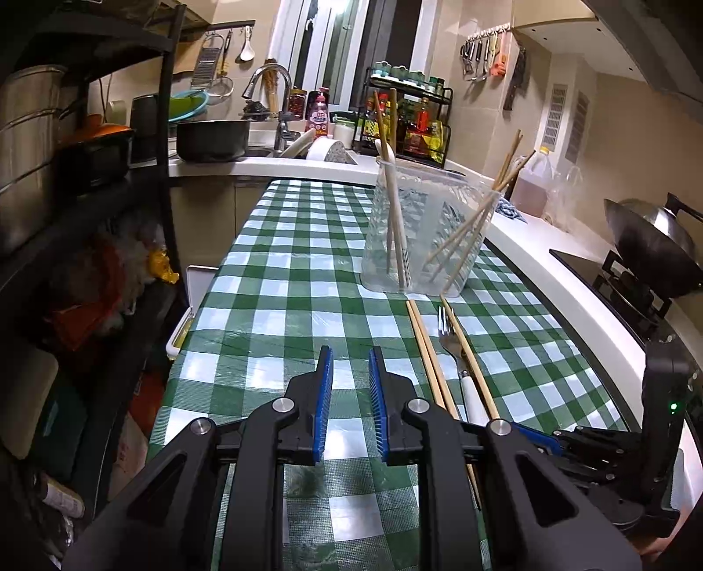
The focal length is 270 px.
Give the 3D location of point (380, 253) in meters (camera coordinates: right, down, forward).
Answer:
(0.032, -0.037, 0.309)

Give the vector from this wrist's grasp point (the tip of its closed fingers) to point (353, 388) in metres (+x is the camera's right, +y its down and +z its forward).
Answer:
(0.001, 0.049, 0.080)

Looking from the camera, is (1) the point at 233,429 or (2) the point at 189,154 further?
(2) the point at 189,154

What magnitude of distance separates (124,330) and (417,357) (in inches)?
29.18

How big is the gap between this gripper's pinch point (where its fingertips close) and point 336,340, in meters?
0.124

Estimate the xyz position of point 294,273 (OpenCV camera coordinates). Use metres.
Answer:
(-0.073, -0.015, 0.331)

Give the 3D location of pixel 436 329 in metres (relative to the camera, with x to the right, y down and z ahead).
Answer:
(0.093, 0.048, 0.286)

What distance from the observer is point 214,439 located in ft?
0.201

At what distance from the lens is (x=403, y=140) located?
3.520 ft

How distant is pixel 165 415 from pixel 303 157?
0.912m

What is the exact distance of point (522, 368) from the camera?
250 mm

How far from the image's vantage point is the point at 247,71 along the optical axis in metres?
0.873

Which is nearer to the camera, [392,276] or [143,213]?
[392,276]

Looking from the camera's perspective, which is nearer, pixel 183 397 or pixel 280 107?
pixel 183 397

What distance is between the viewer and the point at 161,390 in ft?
2.124

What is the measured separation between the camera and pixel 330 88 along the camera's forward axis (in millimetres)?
1076

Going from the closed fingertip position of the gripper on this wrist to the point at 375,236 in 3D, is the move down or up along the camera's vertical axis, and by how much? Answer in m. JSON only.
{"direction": "up", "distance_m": 0.090}

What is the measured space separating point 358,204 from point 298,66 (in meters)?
1.017

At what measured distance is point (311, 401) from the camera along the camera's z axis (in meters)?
0.083

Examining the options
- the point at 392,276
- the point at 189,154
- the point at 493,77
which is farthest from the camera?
the point at 493,77

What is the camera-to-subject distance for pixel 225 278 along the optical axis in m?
0.298

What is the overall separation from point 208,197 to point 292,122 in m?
0.644

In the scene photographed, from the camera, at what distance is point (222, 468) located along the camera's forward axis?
61 millimetres

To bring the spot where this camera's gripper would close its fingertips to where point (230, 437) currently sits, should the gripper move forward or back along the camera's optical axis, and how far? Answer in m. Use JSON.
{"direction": "back", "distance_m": 0.064}

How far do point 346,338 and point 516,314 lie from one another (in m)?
0.257

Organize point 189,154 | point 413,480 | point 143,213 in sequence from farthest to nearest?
point 143,213
point 189,154
point 413,480

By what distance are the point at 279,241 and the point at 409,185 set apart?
0.220 meters
